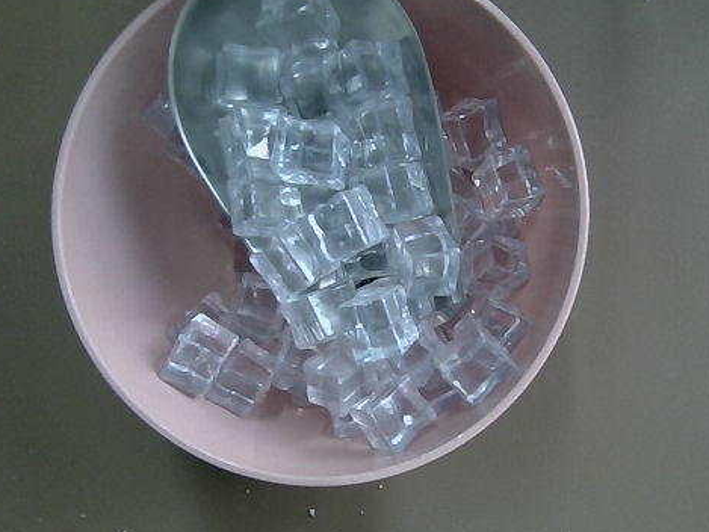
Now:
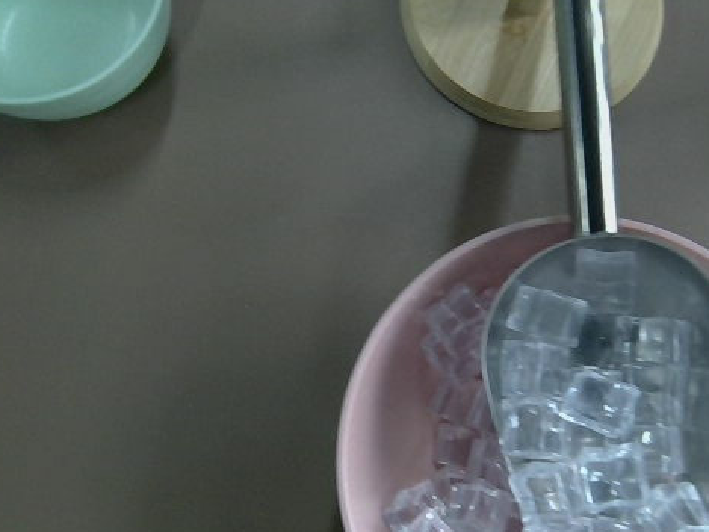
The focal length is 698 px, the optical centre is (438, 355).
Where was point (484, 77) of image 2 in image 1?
out of view
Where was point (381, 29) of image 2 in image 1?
out of view
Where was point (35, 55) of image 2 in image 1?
out of view
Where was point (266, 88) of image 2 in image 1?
out of view
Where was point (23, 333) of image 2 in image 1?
out of view
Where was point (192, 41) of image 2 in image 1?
out of view
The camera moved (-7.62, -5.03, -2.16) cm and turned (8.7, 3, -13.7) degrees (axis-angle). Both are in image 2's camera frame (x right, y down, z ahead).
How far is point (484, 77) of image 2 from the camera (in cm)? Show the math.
Same point in image 1: out of view, so can't triangulate
Estimated depth ≈ 39.8 cm
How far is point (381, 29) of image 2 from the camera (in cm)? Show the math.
Same point in image 1: out of view, so can't triangulate
Estimated depth ≈ 41.5 cm
